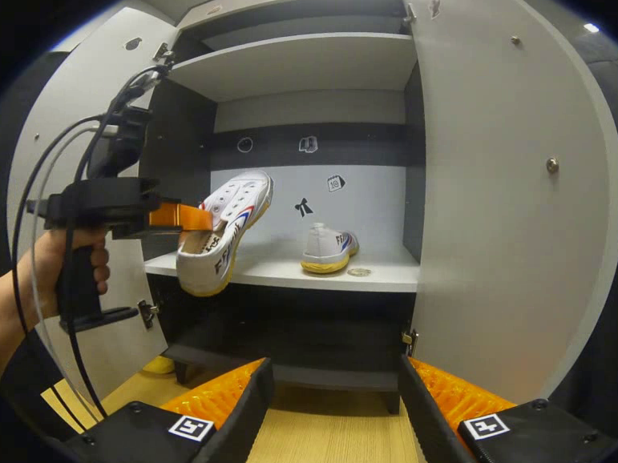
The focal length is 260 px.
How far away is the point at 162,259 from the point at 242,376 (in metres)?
0.411

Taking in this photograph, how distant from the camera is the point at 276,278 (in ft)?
1.186

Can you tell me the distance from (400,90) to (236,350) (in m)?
0.740

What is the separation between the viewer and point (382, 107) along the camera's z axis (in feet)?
1.730

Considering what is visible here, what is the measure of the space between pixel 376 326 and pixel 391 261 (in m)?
0.194

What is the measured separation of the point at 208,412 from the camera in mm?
76

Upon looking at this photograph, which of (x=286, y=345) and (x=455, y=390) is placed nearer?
(x=455, y=390)

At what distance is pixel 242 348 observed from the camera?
1.433 feet

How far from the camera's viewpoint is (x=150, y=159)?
0.402m

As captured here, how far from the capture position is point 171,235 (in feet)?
1.617

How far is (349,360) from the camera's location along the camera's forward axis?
15.38 inches

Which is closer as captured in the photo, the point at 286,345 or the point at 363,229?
the point at 286,345

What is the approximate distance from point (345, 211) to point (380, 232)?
0.098 meters

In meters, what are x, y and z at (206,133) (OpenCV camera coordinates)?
(-0.269, -0.290, 0.580)

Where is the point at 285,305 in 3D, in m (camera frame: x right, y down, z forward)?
(-0.061, 0.208, 0.613)

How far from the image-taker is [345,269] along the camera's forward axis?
388 millimetres

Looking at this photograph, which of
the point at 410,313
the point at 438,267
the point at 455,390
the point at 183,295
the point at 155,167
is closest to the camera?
the point at 455,390

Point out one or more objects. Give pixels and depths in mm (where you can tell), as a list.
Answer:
- shelf (279, 268): 403 mm
- shoe (227, 229)
